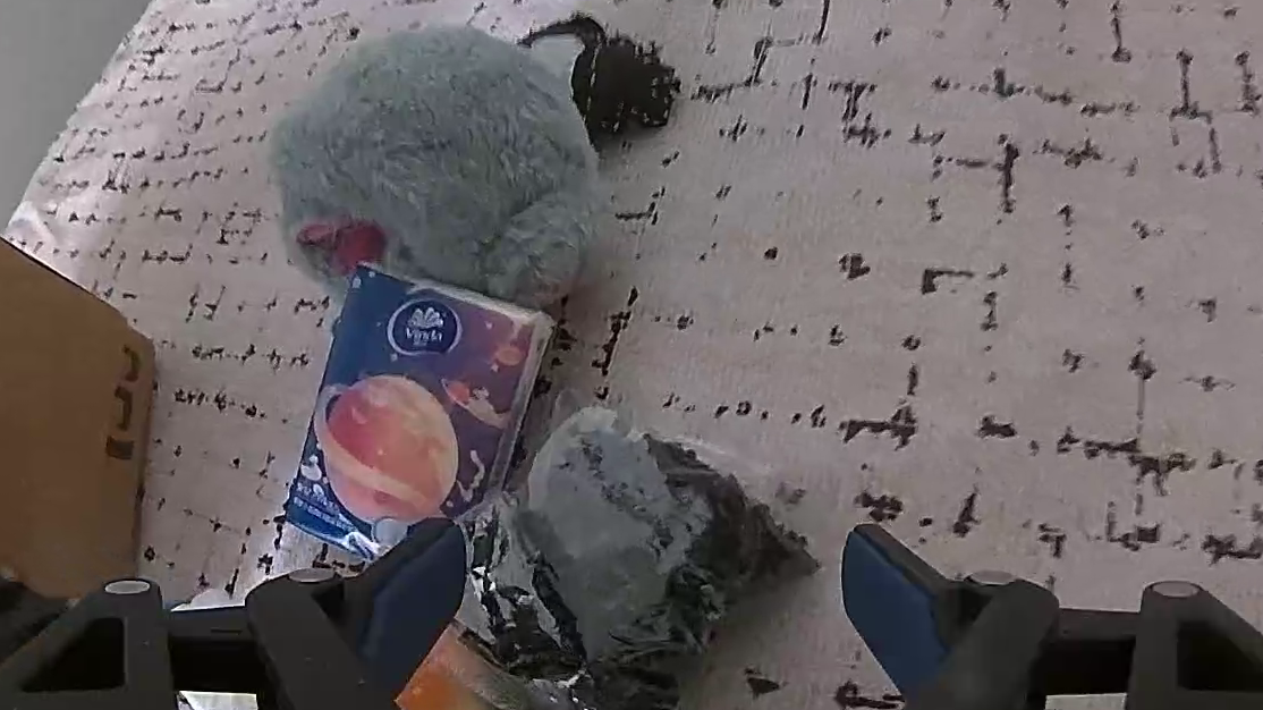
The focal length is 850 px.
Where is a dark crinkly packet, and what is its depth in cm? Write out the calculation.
Position in the image: (605, 568)
Edge pixels: (518, 687), (706, 463)
Size in the image = √((706 - 518)² + (687 - 463)²) = 292 px
Actual size ≈ 6.3 cm
Depth = focal length · actual size / size in the image = 850 · 6.3 / 292 = 18.3 cm
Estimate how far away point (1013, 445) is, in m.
0.185
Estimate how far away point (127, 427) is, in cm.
29.0
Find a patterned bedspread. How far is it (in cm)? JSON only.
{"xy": [1071, 210], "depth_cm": 20.8}
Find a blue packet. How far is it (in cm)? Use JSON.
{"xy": [430, 369], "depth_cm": 20.0}
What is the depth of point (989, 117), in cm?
22.9
